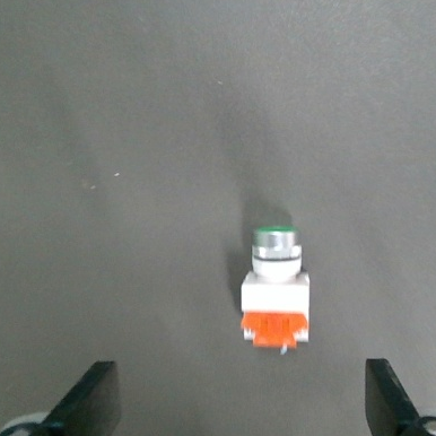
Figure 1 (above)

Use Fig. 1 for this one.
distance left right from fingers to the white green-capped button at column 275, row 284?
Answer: 0.013m right
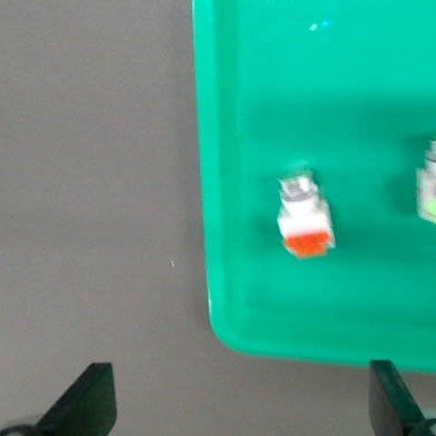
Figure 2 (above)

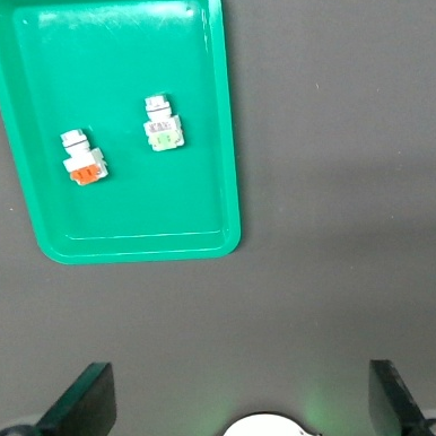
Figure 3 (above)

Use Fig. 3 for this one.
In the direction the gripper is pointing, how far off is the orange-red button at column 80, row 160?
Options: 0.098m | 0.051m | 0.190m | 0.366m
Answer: 0.366m
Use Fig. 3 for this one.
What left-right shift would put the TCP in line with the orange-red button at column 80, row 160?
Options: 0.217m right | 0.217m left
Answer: 0.217m left
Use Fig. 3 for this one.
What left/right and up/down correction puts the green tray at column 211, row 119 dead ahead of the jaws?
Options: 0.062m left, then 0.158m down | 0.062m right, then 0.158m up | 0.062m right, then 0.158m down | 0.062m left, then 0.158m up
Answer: 0.062m left, then 0.158m up
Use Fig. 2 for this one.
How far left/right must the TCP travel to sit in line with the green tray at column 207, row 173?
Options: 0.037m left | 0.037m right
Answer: 0.037m left
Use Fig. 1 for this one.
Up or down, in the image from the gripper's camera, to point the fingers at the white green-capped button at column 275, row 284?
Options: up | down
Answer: up
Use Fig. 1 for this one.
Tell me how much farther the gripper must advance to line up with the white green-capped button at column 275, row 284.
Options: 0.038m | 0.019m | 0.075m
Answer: 0.075m
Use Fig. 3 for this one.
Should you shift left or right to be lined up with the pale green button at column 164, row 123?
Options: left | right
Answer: left
